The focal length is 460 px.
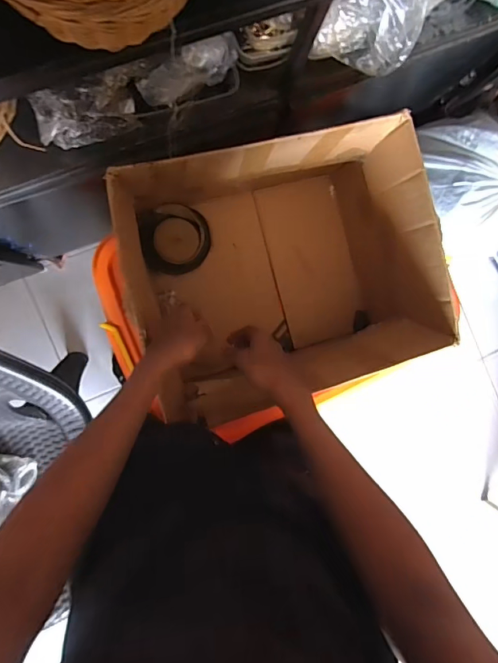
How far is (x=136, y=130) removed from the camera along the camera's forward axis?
0.670m

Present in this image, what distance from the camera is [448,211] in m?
1.138

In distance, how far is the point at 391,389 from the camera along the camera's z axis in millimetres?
1711

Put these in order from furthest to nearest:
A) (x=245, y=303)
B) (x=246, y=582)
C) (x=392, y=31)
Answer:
1. (x=245, y=303)
2. (x=392, y=31)
3. (x=246, y=582)

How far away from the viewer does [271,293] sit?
95.0cm

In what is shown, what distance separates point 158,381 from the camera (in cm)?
49.6

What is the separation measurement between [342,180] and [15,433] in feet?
3.000

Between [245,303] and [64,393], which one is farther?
[245,303]

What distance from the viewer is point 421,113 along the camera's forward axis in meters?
1.192

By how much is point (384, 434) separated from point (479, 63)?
126.5 centimetres

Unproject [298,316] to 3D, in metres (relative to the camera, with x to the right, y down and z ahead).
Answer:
(0.104, -0.035, 0.950)

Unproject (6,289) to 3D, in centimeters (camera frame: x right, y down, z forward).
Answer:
(-70.0, -12.8, 135.2)

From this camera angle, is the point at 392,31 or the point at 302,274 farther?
the point at 302,274

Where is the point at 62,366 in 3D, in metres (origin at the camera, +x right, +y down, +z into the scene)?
(-0.503, 0.090, 1.280)

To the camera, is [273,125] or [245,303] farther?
[245,303]

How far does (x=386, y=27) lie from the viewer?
584 mm

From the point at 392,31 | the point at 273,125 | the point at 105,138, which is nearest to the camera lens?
the point at 392,31

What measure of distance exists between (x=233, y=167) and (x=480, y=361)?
116.5 cm

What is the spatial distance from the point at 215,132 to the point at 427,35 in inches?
15.53

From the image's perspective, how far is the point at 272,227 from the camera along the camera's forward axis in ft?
3.068

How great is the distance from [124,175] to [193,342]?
238 mm

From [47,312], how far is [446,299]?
107.0cm

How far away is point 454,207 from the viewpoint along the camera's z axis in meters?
1.126
